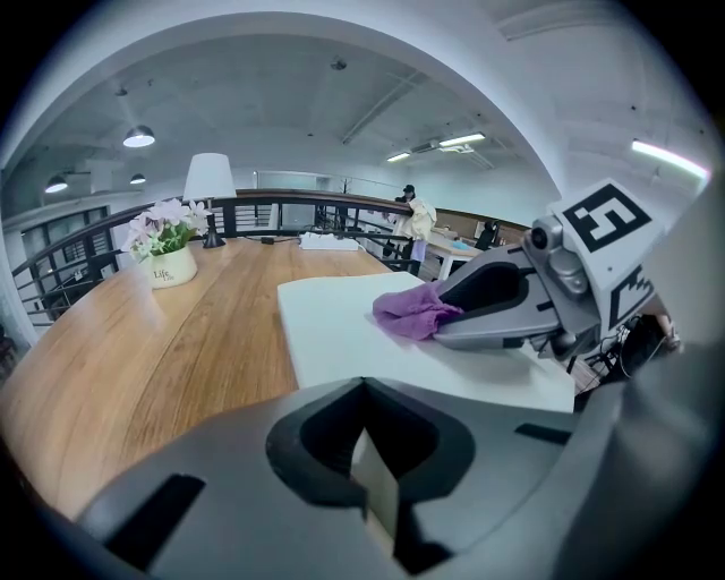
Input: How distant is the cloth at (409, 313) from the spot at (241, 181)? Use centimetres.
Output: I'd say 601.9 centimetres.
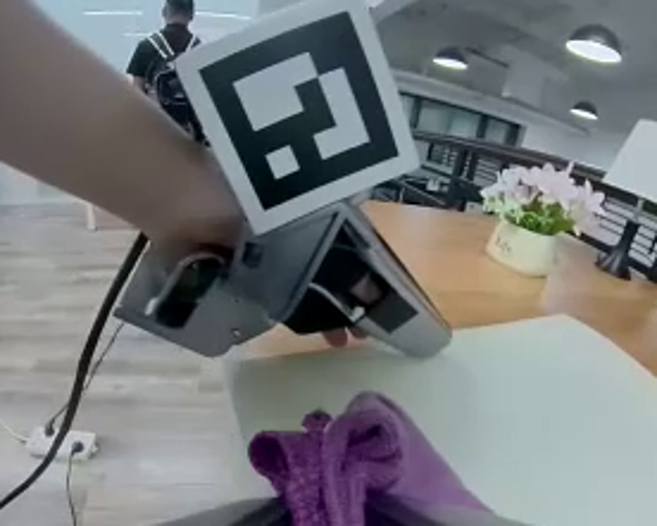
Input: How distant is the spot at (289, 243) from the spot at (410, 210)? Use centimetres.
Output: I'd say 81.7 centimetres.
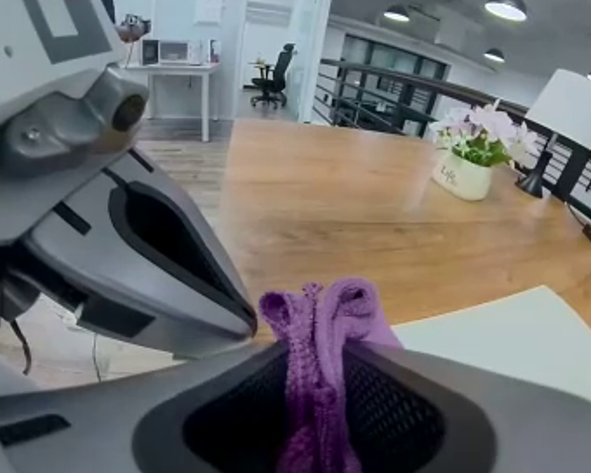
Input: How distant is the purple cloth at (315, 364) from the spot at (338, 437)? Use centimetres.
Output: I'd say 3.1 centimetres.
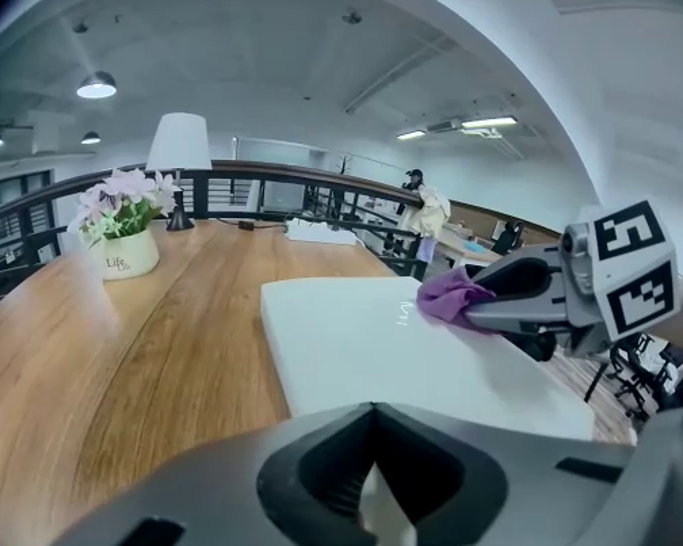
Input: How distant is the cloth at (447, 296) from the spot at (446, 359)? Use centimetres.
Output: I'd say 7.2 centimetres.
